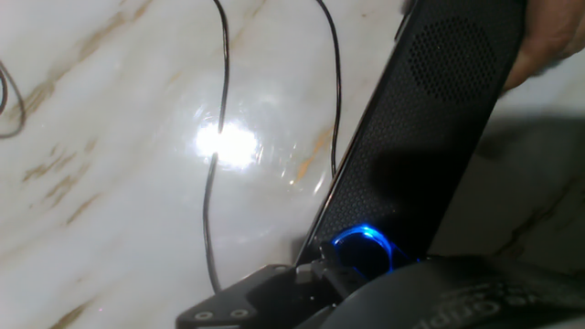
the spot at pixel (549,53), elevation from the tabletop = 0.060 m
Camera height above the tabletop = 0.271 m
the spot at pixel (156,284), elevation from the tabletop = 0.000 m
